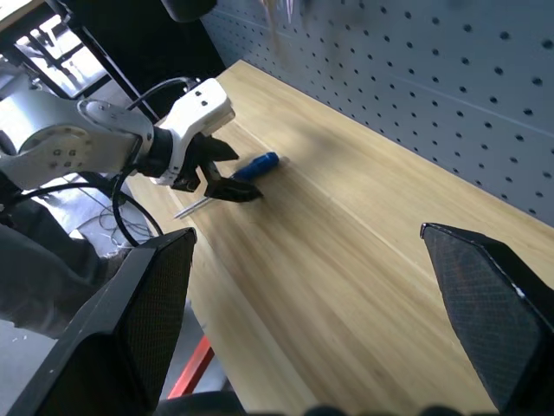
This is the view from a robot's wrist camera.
How far is the surface at (58, 133) from me, looking through this camera? Use inches.
Answer:
The z-distance from the camera to the surface at (58, 133) is 10.1 inches.
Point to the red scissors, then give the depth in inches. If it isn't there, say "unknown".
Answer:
unknown
Depth to the surface at (530, 174), please. Use inches.
Answer:
The scene depth at the surface at (530, 174) is 10.3 inches.
Need depth of the screwdriver from the camera. Use inches. If it isn't there, say "unknown".
Answer:
The range from the camera to the screwdriver is 16.7 inches.
